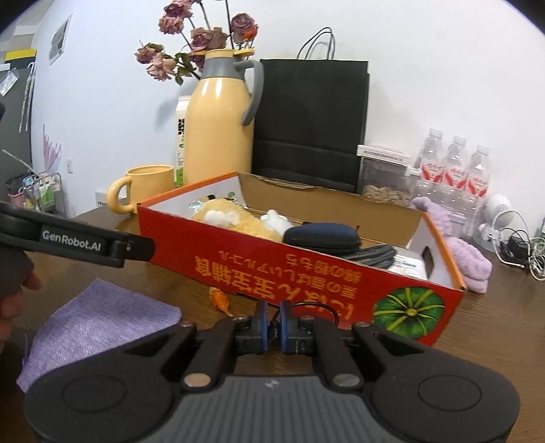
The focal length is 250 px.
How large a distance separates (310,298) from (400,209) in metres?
0.24

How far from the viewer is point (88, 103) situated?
34.76 inches

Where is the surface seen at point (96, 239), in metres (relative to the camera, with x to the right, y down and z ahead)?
(-0.098, -0.003, 0.116)

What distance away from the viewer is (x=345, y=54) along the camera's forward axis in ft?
1.51

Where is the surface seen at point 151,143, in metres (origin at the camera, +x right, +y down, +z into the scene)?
(-0.448, -0.378, 0.803)

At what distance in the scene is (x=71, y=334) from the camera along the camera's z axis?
0.14 m

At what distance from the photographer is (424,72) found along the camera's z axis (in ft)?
1.32

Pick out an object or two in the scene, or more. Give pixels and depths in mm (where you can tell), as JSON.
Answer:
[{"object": "thin black USB cable", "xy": [331, 307]}, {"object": "small orange scrap", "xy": [220, 300], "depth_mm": 218}, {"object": "purple cloth", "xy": [99, 324], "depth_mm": 160}]

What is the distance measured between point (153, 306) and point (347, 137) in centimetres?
44.1

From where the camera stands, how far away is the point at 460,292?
14.9 centimetres

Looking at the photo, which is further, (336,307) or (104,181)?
(104,181)

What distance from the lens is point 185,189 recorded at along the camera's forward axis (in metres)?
0.32

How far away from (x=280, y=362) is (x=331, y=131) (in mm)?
439

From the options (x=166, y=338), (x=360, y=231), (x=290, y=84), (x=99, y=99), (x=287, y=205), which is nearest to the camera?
(x=166, y=338)

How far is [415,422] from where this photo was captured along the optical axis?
3.6 cm

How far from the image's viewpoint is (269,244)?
19.6 cm

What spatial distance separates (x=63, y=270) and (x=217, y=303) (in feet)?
0.71

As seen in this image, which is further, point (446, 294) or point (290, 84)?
point (290, 84)
